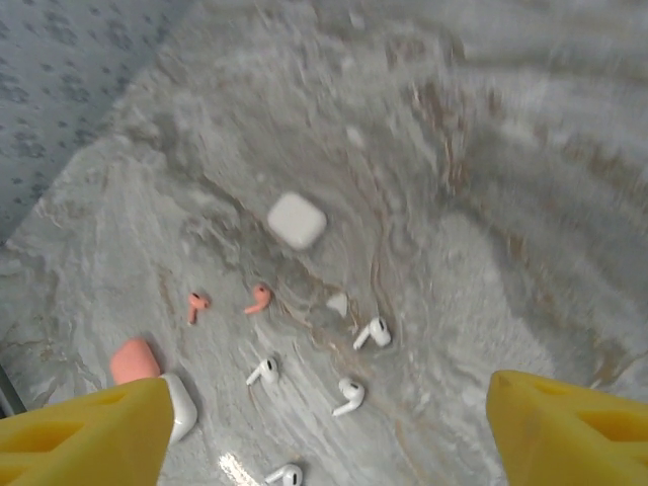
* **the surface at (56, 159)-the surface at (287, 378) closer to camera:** surface at (287, 378)
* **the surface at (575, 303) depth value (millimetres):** 281
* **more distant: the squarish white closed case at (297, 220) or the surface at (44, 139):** surface at (44, 139)
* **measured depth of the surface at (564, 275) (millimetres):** 290
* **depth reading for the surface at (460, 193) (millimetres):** 347
